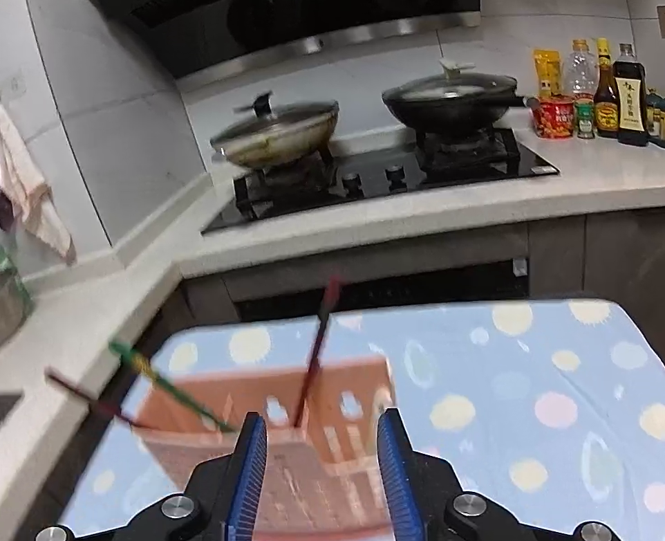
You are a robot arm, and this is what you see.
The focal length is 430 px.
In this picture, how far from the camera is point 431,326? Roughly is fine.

About 518 millimetres

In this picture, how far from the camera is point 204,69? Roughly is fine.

About 1116 millimetres

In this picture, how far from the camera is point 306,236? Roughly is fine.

About 762 millimetres

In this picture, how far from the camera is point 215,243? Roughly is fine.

About 828 millimetres

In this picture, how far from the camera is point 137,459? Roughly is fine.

About 421 millimetres

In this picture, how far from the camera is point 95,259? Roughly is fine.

About 829 millimetres

